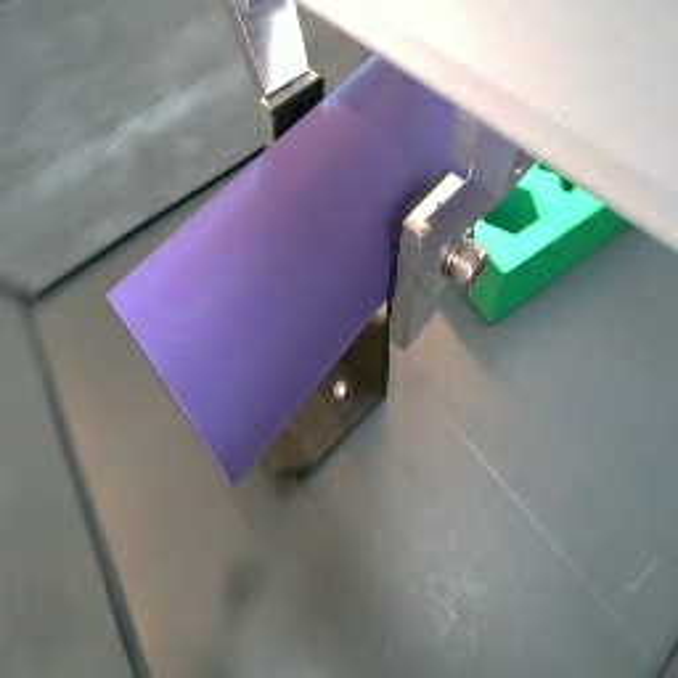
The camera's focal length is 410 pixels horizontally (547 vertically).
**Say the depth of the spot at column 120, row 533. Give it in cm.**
Around 30.3 cm.

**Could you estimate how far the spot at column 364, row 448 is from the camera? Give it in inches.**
Looks like 12.5 in.

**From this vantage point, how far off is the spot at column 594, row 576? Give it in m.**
Roughly 0.266 m.

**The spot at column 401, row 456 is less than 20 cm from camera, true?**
No.

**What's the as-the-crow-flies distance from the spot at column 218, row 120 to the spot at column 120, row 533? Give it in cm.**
~34.7 cm

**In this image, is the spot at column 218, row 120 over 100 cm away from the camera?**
No.

